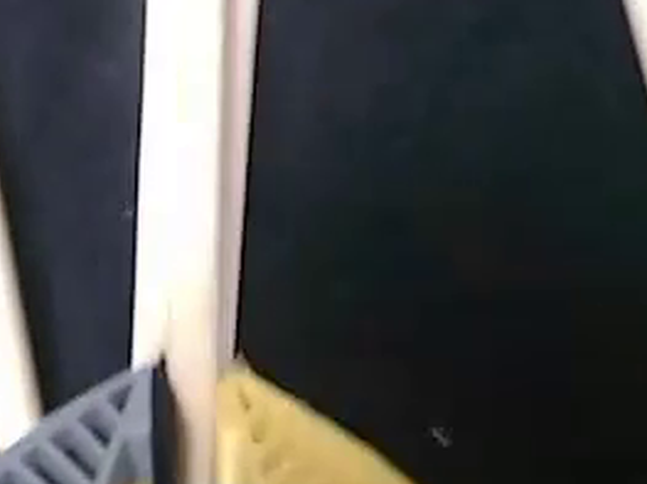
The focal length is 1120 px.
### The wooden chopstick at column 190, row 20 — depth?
12 cm

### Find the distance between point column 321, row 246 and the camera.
13 cm

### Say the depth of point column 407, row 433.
14 cm

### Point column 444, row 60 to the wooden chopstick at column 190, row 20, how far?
3 cm

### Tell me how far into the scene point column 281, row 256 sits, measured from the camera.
13 cm

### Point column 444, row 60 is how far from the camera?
12 cm

